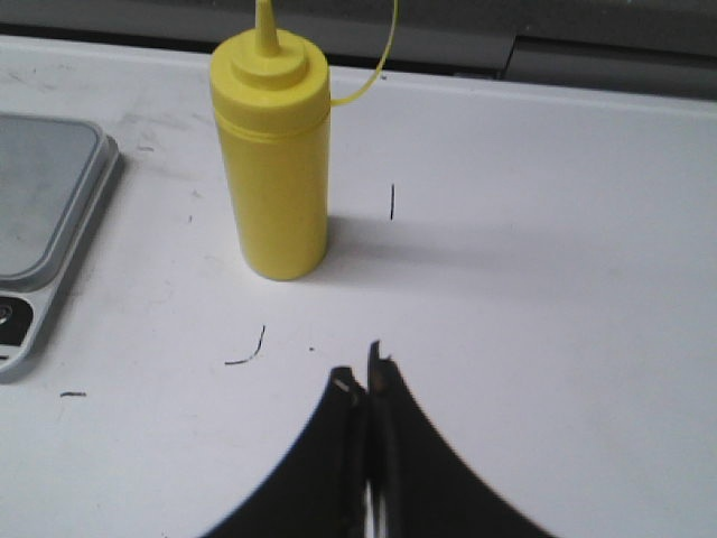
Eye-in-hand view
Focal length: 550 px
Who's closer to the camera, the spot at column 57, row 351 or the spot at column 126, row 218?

The spot at column 57, row 351.

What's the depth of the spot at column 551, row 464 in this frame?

13.1 in.

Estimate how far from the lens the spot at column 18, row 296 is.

13.8 in.

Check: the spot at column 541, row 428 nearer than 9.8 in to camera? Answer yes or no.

No.

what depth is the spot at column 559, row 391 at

14.2 in.

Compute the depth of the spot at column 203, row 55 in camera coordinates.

20.9 in.

